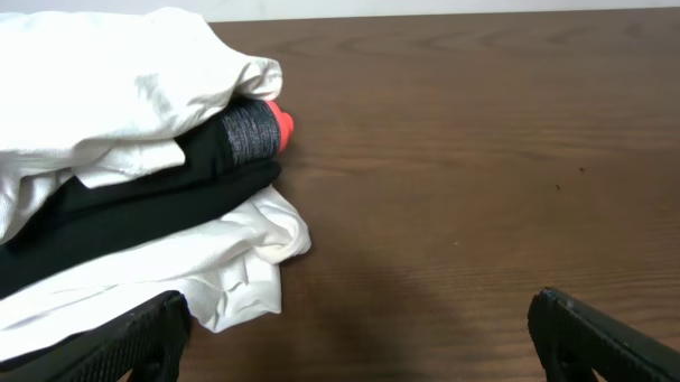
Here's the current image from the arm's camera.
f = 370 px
- forward gap from fingertips along the gripper's pointing direction to the black cloth @ x=91, y=223 (millimeters): 79
- the white garment @ x=213, y=262 forward offset from the gripper tips along the gripper's pointing direction (millimeters): 94
- left/right shift for the black cloth @ x=91, y=223 (millimeters; positive means right): -132
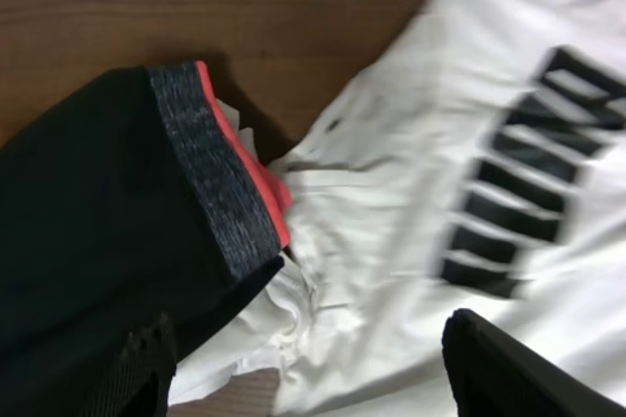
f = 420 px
- forward gap from fingertips along the gripper's pointing direction to the black cloth @ x=71, y=224 (millimeters): 153
- the white garment @ x=616, y=314 forward offset from the gripper tips along the gripper's pointing direction (millimeters): 173
- left/right shift for the black cloth @ x=71, y=224 (millimeters; count right as positive): -149
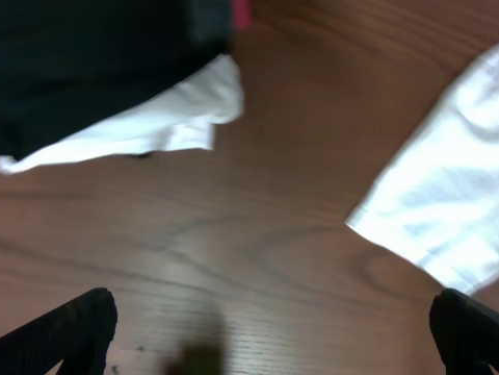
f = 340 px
- forward gap from fingertips along the gripper's pointing direction to the black cloth @ x=52, y=63 (millimeters): 144
- the white garment @ x=473, y=207 forward offset from the gripper tips along the gripper's pointing direction (millimeters): 262
- left/right shift for the white garment @ x=473, y=207 (millimeters; positive means right): 225
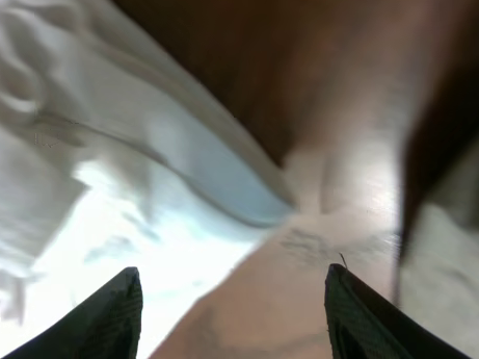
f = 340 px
- forward gap from fingertips along the gripper's pointing direction to the white garment @ x=84, y=171 (millimeters): 26
- left/right shift for the white garment @ x=84, y=171 (millimeters; count right as positive): -47
